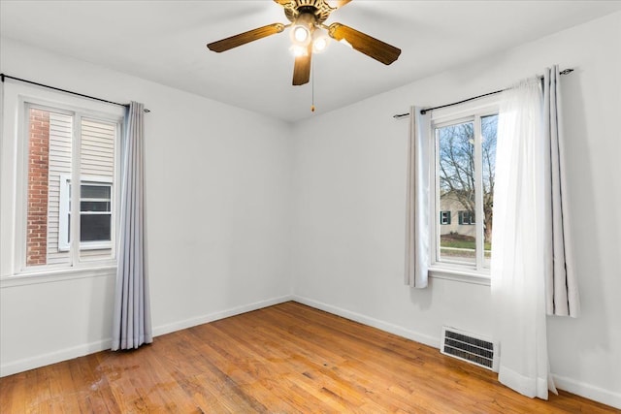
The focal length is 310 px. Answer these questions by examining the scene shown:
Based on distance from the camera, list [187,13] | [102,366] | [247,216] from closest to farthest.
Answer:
[187,13] → [102,366] → [247,216]

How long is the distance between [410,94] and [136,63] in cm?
269

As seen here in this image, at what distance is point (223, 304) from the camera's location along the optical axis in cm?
380

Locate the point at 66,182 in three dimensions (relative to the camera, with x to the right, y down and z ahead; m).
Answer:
(-2.23, -0.22, 2.83)

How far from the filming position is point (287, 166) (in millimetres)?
4574

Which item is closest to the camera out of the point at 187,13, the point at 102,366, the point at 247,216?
the point at 187,13

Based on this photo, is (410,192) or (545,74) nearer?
(545,74)

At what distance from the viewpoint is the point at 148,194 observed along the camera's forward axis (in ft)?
10.6

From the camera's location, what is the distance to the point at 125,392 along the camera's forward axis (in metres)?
2.22

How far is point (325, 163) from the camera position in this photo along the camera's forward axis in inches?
163

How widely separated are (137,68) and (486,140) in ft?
10.9

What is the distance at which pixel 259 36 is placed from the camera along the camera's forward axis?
1877 millimetres

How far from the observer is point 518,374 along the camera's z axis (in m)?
2.28

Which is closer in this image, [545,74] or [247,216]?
[545,74]

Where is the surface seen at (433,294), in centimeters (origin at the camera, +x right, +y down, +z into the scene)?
(121, 86, 305)

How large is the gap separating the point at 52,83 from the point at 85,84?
0.79 feet

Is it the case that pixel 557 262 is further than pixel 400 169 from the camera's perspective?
No

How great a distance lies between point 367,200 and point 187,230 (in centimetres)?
208

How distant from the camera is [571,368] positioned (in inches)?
88.8

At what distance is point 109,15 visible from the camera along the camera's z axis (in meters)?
2.17

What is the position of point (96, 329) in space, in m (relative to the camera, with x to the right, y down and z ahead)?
(-1.97, 1.13, 2.86)

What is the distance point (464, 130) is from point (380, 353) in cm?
226

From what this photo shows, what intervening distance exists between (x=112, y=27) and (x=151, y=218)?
68.3 inches
